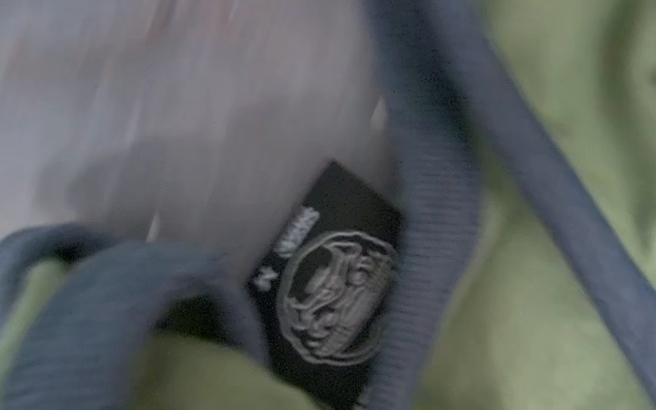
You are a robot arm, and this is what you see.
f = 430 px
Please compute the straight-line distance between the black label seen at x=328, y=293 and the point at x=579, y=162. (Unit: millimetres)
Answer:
56
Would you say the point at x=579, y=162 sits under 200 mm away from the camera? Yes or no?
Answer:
yes
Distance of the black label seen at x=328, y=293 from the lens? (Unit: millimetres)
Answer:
89
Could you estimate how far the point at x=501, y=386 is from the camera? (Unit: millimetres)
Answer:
86
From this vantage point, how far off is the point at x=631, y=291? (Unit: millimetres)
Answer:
81
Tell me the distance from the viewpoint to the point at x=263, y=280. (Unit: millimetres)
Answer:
91
